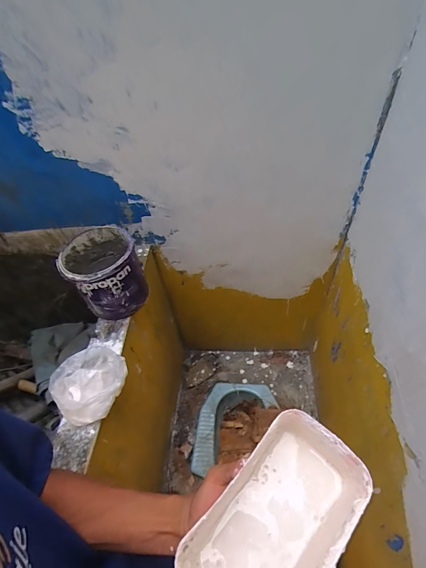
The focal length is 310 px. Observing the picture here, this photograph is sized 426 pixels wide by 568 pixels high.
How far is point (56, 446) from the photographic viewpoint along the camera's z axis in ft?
2.113

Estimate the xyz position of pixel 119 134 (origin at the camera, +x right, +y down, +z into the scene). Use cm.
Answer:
(-22.3, -35.7, 73.2)

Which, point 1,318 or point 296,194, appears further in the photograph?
point 1,318

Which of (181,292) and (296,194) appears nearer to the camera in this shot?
(296,194)

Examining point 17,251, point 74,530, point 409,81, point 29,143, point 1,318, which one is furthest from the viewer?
point 1,318

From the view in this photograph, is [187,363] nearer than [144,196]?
No

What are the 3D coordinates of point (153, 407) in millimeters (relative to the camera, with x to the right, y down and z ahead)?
(-192, 398, 987)

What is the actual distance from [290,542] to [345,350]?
2.409 ft

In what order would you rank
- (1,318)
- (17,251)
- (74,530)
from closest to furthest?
(74,530), (17,251), (1,318)

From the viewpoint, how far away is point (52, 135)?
2.448 feet

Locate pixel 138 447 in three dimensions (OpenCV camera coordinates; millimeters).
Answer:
(-206, 452, 847)

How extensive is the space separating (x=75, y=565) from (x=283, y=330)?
44.84 inches

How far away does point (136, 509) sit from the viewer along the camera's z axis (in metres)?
0.355

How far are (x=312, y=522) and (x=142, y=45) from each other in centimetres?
68.9

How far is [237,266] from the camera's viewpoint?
107.3 centimetres

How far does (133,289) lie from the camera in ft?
2.617

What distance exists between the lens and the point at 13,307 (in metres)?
1.420

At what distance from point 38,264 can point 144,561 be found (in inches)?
38.57

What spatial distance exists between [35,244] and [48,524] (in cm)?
93.2

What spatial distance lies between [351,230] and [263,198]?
10.73 inches

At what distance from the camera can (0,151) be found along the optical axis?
0.829 m

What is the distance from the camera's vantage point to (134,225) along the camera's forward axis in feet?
3.131

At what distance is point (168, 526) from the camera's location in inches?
13.80
